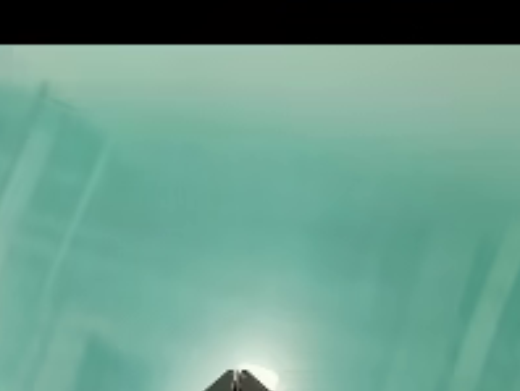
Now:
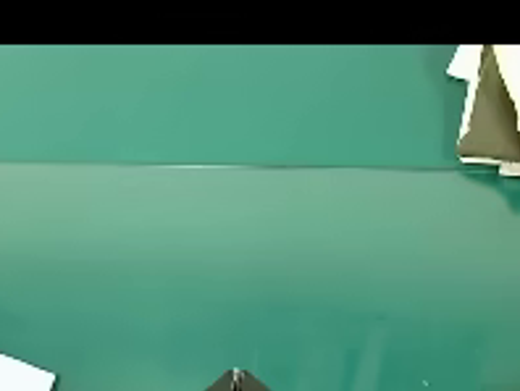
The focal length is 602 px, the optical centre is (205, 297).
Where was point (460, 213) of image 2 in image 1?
out of view
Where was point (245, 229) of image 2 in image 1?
[432, 77]
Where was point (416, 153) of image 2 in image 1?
out of view
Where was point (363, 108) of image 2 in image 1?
out of view
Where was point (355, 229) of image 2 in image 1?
out of view
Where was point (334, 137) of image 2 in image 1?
out of view
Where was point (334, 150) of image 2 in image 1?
out of view
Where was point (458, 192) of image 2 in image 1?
out of view
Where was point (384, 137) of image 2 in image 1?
out of view
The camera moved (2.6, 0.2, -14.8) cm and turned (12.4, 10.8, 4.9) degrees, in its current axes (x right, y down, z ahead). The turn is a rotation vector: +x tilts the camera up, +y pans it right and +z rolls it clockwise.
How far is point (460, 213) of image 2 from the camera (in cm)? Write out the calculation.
Match in image 1: out of view, so can't triangulate
Depth by eye ≈ 62.2 cm
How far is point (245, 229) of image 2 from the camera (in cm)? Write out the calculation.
Match in image 1: (432, 77)
Lens distortion: small
Without the rotation = (432, 77) rotated by (-12.4, -10.8, -4.9) degrees = (289, 211)
Shift in x = 289 - 245 = 44 px
Pixels from centre = 289 - 205 = 84 px
Depth = (focal length * move right - pixels from centre * move ahead) / shift = (602 * 2.6 - 84 * (-14.8)) / 44 = (1565.2 - (-1243.2)) / 44 = 2808.4 / 44 = 63.8 cm
